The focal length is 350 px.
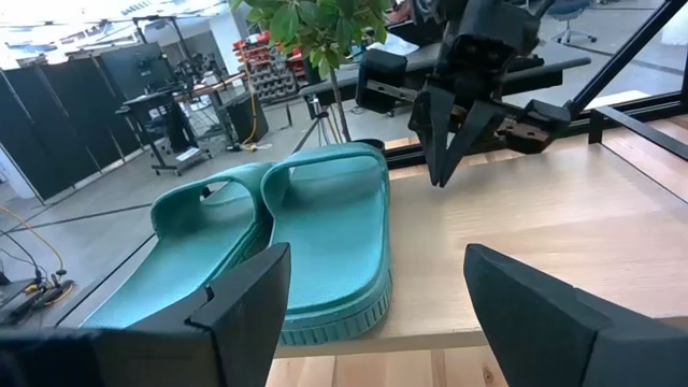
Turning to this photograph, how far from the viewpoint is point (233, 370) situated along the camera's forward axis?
0.066 meters

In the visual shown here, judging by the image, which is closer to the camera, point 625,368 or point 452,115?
point 625,368

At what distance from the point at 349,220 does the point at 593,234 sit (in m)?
0.149

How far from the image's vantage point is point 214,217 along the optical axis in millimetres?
308

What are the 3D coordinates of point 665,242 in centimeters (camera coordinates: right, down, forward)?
(17.4, 2.5, 18.8)

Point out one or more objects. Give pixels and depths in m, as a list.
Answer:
- plank [538,247]: 0.209 m
- teal slides [311,232]: 0.235 m

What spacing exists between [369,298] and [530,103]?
234mm

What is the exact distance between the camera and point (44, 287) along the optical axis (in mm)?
2341

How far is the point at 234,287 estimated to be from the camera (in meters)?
0.074

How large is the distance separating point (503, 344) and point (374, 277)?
100 mm

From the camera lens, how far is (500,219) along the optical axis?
0.243m

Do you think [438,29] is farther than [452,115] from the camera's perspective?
Yes

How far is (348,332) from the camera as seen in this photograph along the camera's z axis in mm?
175

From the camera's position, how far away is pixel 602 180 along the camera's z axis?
0.253m

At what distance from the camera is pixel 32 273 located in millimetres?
2538

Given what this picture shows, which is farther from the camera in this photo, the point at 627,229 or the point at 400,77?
the point at 400,77

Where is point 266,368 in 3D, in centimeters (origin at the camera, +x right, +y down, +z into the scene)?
(-2.0, 4.2, 8.4)

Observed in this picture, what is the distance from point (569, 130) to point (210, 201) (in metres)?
0.643
